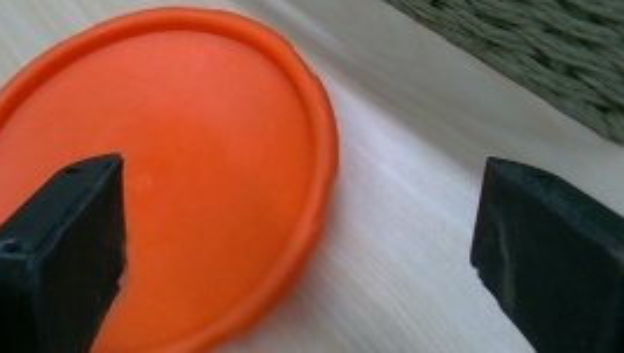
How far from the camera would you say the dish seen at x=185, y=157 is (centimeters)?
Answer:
19.3 cm
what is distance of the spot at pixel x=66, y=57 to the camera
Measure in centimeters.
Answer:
20.9 cm
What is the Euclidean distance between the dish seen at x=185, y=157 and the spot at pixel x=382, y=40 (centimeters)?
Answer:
9.6 cm
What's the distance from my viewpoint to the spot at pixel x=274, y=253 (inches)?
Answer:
6.6 in
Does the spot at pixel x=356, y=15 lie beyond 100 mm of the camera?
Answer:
yep
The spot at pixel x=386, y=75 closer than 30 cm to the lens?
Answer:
yep
